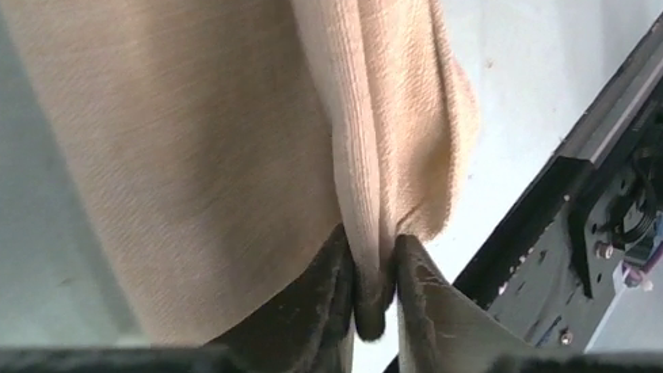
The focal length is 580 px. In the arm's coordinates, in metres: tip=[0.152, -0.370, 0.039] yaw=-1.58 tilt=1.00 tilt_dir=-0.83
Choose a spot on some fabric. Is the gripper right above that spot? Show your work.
Fabric: pixel (251, 86)
Going straight down, the gripper lands at: (296, 219)
Error right in the image ≈ -0.013 m
Error up in the image ≈ 0.040 m
Image right, in the arm's axes = (cos(yaw), sin(yaw)) = (cos(-1.58), sin(-1.58)) = (-0.009, -1.000)
Image up, in the arm's axes = (-sin(yaw), cos(yaw)) = (1.000, -0.009)
Move = error right · image right + error up · image up = -0.013 · (-0.009, -1.000) + 0.040 · (1.000, -0.009) = (0.040, 0.013) m
Target = tip + move = (0.152, -0.370) + (0.040, 0.013) = (0.192, -0.357) m
Length of the move = √(0.040² + 0.013²) = 0.042 m
Lined up (within 0.02 m)? 0.042 ≥ 0.02, so no
